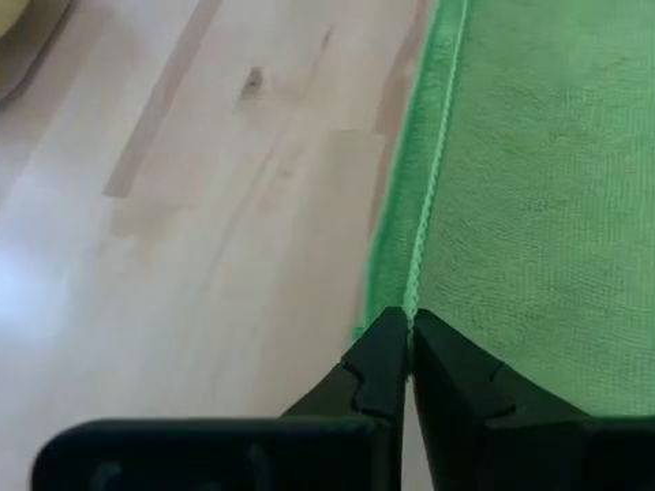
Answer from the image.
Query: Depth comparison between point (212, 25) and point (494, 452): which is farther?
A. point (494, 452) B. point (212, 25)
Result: B.
